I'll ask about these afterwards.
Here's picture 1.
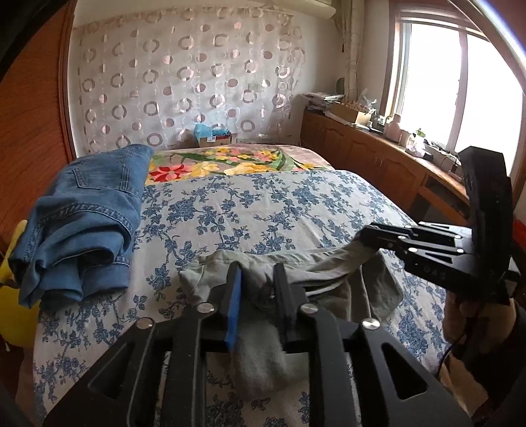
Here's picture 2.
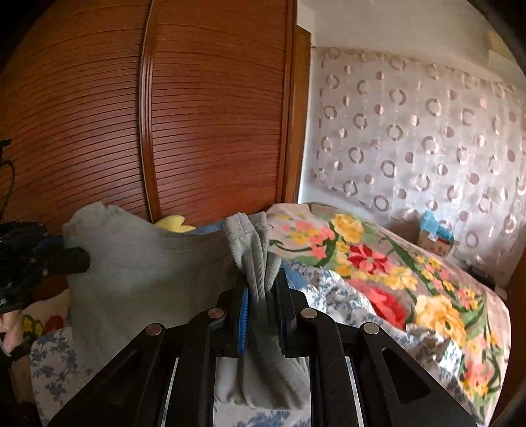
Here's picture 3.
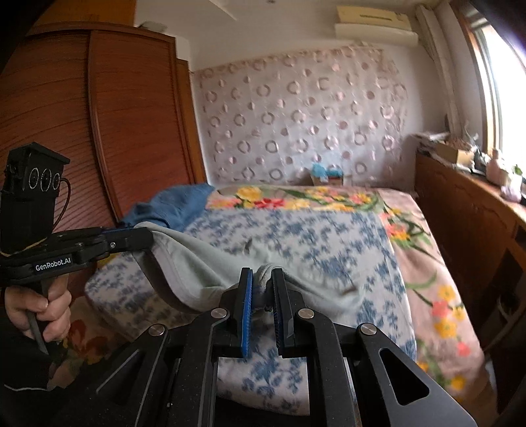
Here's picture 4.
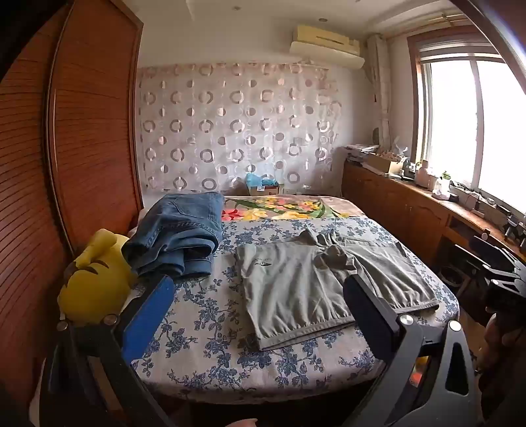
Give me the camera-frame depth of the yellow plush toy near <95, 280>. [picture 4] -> 1.2 feet
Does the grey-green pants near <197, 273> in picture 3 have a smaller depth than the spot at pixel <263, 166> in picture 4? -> Yes
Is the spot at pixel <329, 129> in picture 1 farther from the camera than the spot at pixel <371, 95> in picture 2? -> Yes
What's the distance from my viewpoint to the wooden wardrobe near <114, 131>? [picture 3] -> 2.5 feet
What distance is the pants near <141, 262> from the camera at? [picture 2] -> 0.4 feet
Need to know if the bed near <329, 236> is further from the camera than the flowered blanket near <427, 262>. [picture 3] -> No
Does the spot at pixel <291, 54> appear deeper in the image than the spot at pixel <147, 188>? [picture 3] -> Yes
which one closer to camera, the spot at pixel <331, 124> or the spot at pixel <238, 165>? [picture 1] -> The spot at pixel <238, 165>
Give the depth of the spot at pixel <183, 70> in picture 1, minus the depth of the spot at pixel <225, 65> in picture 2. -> 2.3 feet
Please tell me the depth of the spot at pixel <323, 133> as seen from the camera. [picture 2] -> 5.6 feet
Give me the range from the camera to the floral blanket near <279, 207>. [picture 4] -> 4.4 feet
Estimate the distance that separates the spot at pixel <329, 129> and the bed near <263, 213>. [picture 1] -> 5.5 feet
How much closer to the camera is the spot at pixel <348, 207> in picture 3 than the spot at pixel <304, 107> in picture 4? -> 2.3 feet
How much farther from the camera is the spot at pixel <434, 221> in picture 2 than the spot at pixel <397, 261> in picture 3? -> 2.6 feet
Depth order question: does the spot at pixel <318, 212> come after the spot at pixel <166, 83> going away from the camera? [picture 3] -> No
